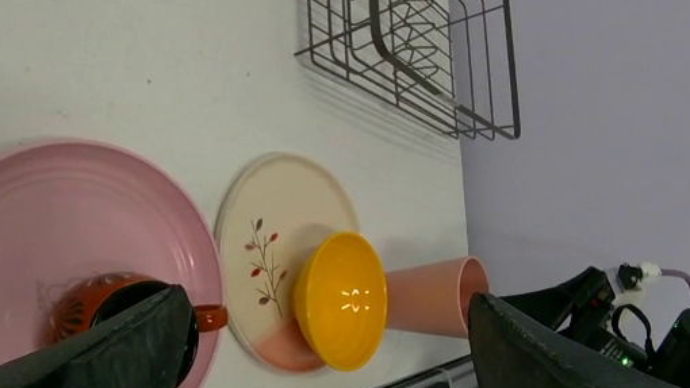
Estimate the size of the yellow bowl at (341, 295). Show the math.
Real size ≈ 12.5 cm
Opposite edges: (340, 233), (340, 369)
Apparent size = 369 - 233 = 136 px
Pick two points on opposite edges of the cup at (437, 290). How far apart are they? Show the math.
Real size ≈ 7.4 cm
Opposite edges: (437, 262), (437, 334)
Apparent size = 334 - 262 = 72 px
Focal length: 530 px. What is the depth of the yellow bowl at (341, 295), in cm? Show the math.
Distance = focal length · real size / apparent size = 530 · 12.5 / 136 = 48.7 cm
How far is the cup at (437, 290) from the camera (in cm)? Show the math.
Distance = focal length · real size / apparent size = 530 · 7.4 / 72 = 54.5 cm
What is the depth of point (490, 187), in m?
0.911
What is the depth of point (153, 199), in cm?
37.9
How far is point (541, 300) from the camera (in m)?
0.515
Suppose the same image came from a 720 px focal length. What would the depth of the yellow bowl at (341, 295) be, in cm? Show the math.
Distance = focal length · real size / apparent size = 720 · 12.5 / 136 = 66.2 cm
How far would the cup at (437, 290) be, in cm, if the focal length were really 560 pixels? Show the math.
Distance = focal length · real size / apparent size = 560 · 7.4 / 72 = 57.6 cm
